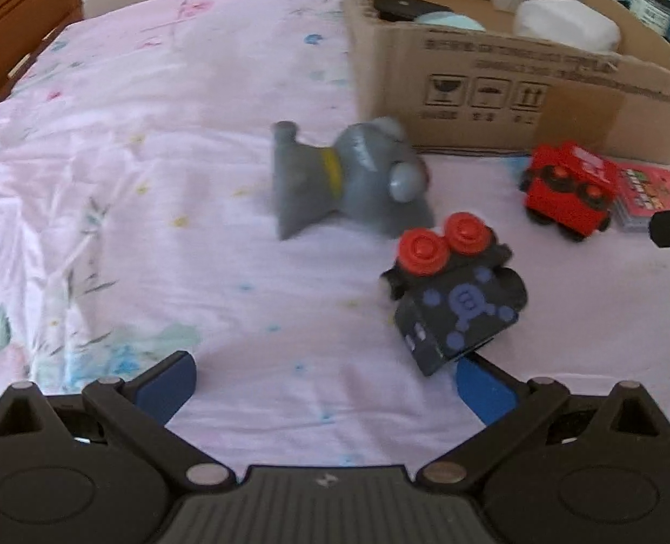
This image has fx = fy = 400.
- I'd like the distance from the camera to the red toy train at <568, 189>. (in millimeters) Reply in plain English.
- From the viewpoint of this photo, the red toy train at <568, 189> is 168 millimeters away.
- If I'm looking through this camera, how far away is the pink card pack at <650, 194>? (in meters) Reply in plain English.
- In camera coordinates, the pink card pack at <650, 194> has a depth of 0.194 meters.
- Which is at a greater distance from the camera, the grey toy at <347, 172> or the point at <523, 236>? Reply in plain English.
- Out of the grey toy at <347, 172> and the point at <523, 236>, the one further from the camera is the point at <523, 236>.
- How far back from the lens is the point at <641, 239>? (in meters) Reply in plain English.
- The depth of the point at <641, 239> is 0.187 meters.
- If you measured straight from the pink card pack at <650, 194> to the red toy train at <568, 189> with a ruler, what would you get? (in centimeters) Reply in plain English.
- The pink card pack at <650, 194> and the red toy train at <568, 189> sit about 9.1 centimeters from each other.
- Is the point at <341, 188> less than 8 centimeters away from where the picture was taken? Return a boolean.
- False
